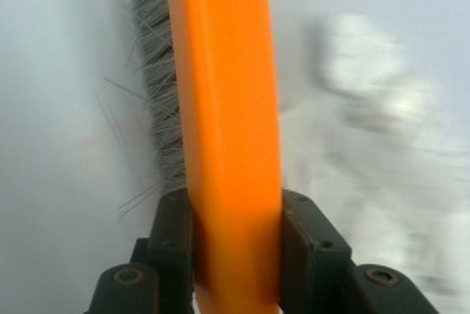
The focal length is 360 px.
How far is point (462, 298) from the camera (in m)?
0.17
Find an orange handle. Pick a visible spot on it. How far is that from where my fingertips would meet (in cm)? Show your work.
Where the fingertips would meet: at (228, 220), depth ≈ 11.2 cm
Orange handle: at (223, 58), depth ≈ 8.2 cm
Forward = object depth − fingertip depth = 8.2 − 11.2 = -3.0 cm
Right of the fingertips ≈ -0.4 cm
Down from the fingertips ≈ -3.8 cm
Total distance = √(forward² + right² + down²) = √((-3.0)² + (-0.4)² + (-3.8)²) = 4.9 cm
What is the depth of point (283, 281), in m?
0.09
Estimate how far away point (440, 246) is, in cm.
16.9
